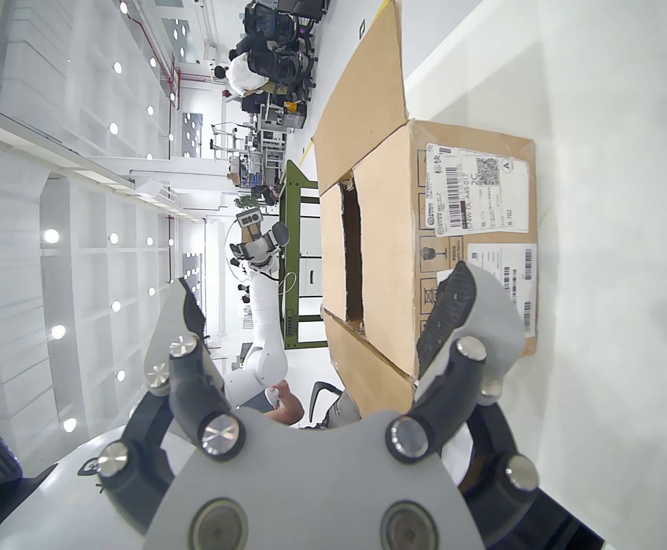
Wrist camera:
<question>Find the distance between point [211, 221] and the camera.</question>
<answer>6.82 meters.</answer>
<question>Find the distance between point [410, 379] and the camera.</question>
<answer>0.23 meters.</answer>
<question>Find the distance between point [77, 373] and the camera.</question>
<answer>4.05 meters.</answer>
<question>Find the distance between point [127, 17] and the camera.</question>
<answer>4.34 meters.</answer>
